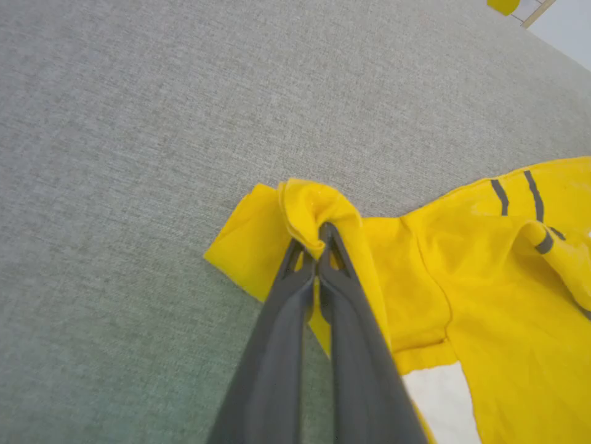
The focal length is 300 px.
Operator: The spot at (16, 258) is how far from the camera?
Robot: Roughly 106 mm from the viewpoint.
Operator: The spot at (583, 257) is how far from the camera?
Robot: Roughly 147 mm from the viewpoint.
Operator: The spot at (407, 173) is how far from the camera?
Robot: Roughly 158 mm from the viewpoint.
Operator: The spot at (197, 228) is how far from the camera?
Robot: Roughly 124 mm from the viewpoint.
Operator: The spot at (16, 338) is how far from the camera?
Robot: Roughly 100 mm from the viewpoint.
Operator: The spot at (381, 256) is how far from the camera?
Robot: Roughly 136 mm from the viewpoint.
